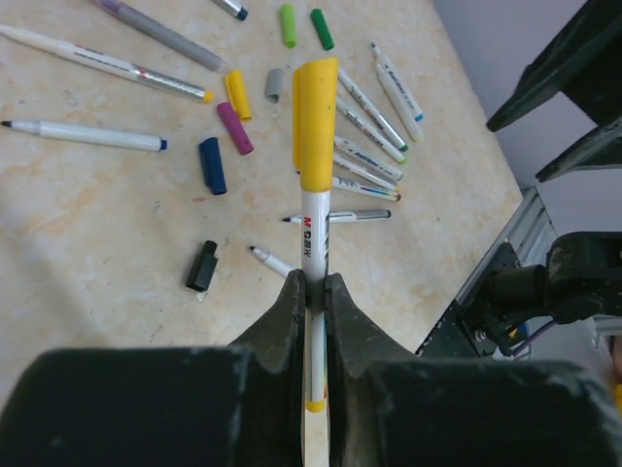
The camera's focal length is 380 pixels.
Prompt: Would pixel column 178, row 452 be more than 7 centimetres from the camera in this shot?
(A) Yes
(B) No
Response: B

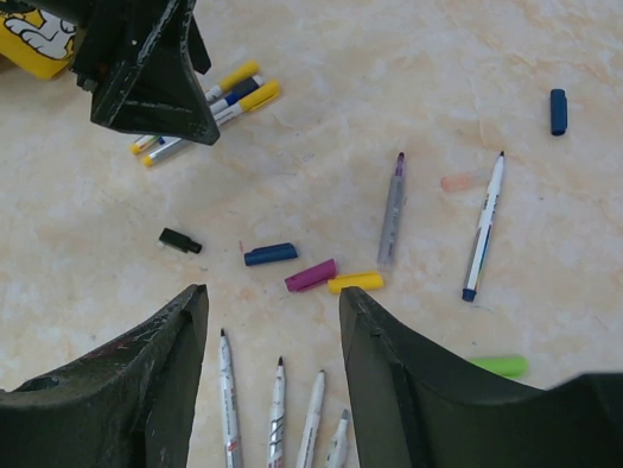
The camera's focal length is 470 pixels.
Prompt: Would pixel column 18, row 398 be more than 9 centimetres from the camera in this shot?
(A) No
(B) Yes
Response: A

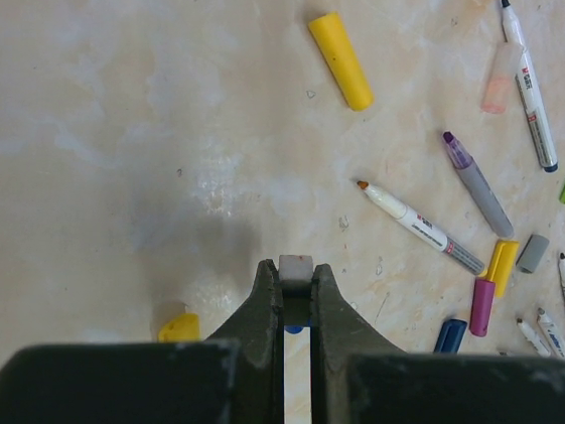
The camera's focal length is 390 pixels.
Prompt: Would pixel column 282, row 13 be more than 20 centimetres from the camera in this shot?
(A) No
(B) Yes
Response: A

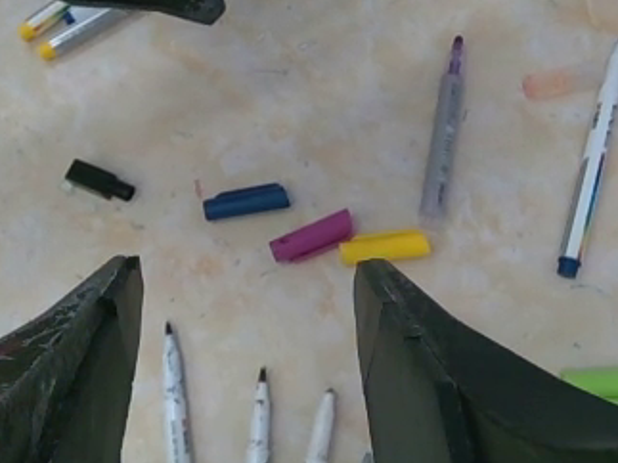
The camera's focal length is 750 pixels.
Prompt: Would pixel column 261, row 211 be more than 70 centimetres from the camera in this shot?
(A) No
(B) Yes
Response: A

